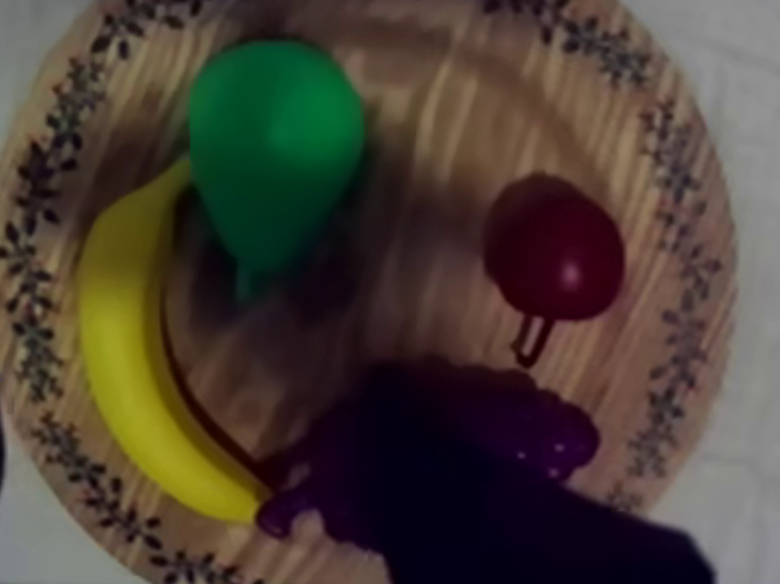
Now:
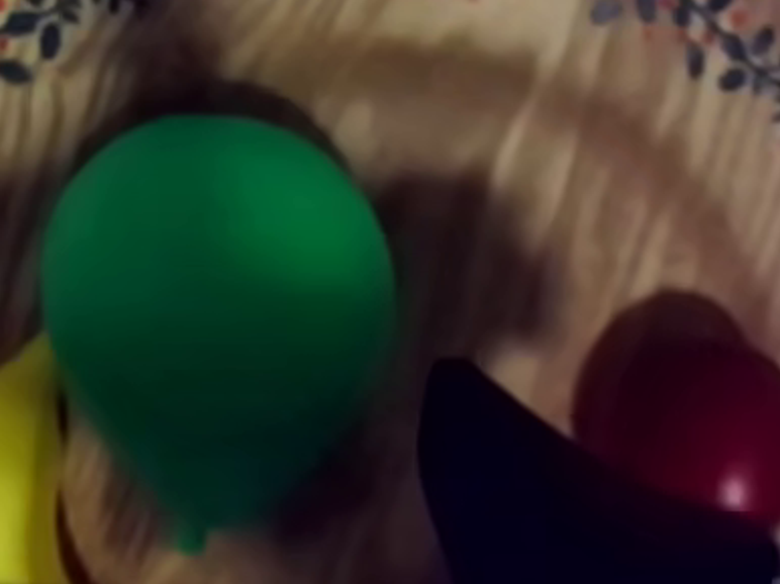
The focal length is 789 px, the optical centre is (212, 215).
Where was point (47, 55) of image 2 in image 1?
[193, 14]
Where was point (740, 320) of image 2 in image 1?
[589, 196]
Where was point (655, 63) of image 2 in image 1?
[521, 35]
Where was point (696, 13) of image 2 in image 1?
[546, 8]
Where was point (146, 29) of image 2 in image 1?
[247, 4]
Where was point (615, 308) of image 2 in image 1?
[505, 182]
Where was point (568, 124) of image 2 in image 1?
[472, 69]
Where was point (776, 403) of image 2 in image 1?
[591, 217]
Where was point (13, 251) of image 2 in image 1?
[160, 121]
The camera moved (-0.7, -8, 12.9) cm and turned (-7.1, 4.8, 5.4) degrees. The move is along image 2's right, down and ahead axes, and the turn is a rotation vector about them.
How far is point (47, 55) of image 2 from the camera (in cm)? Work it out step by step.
Match in image 1: (193, 14)
Lens distortion: small
Without the rotation = (193, 14) rotated by (7.1, -4.8, -5.4) degrees = (100, -90)
Disparity in y = -90 - 55 = -145 px
Pixels from centre = -90 - 215 = -305 px
Depth = (focal length · move down - pixels from centre · move ahead) / disparity = (789 · (-8) - (-305) · 12.9) / (-145) = (-6312 - (-3934.5)) / (-145) = -2377.5 / (-145) = 16.4 cm
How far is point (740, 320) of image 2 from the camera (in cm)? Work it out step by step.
Match in image 1: (589, 196)
Lens distortion: too large to triangulate
Depth by eye ≈ 15.4 cm
